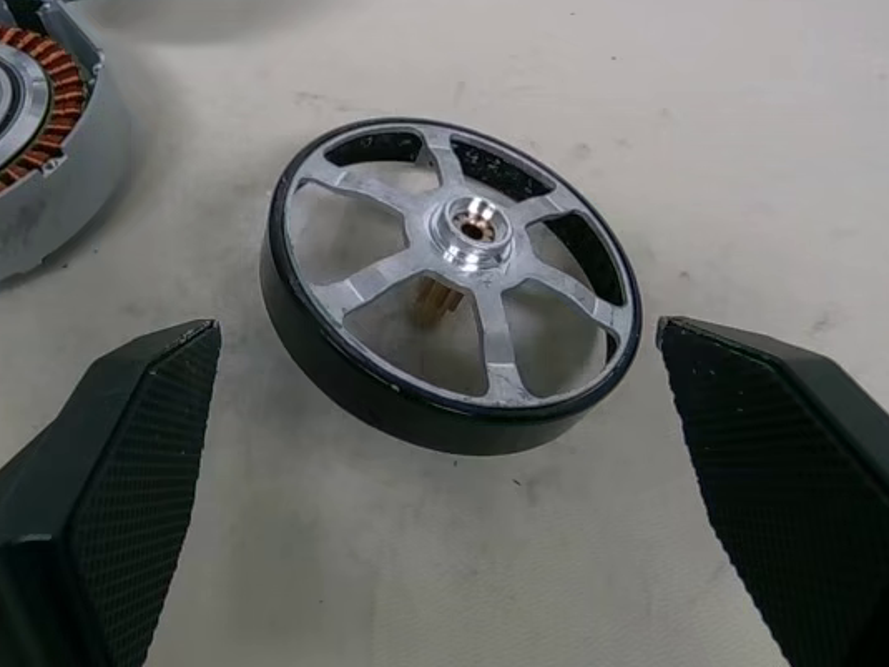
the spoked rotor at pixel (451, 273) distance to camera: 130 mm
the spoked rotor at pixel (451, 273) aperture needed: 74 mm
